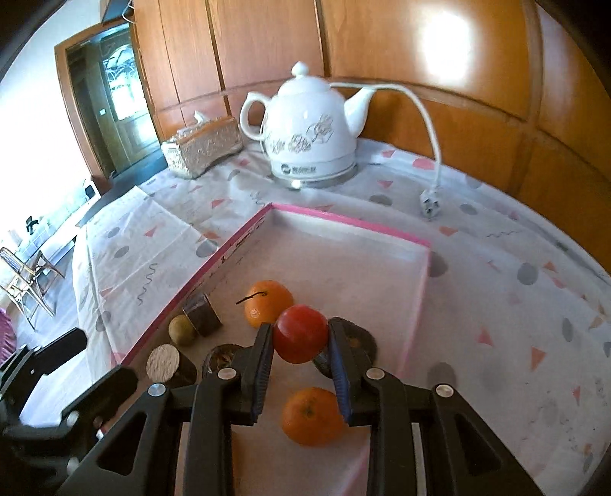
foreground pick, the small red tomato at x=300, y=329 vs the white kettle at x=310, y=128:
The small red tomato
3D distance between the white kettle at x=310, y=128 and the small red tomato at x=300, y=329:
27.9 cm
the small red tomato at x=300, y=329 aperture needed:
3.0 cm
